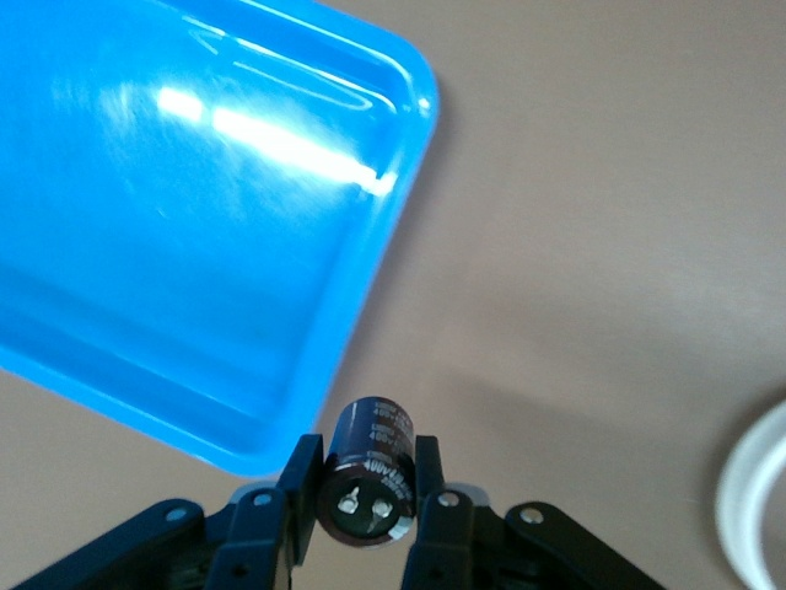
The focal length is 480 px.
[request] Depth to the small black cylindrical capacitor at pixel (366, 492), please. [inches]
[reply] Looks like 5 inches.
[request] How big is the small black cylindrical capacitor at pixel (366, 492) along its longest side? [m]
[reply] Looks like 0.05 meters.
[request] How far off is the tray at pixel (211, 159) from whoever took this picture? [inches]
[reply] Its depth is about 11 inches.
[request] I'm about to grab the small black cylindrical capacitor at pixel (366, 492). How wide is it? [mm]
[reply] 26 millimeters wide.
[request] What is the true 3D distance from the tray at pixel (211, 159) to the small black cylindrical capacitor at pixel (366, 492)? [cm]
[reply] Roughly 23 centimeters.
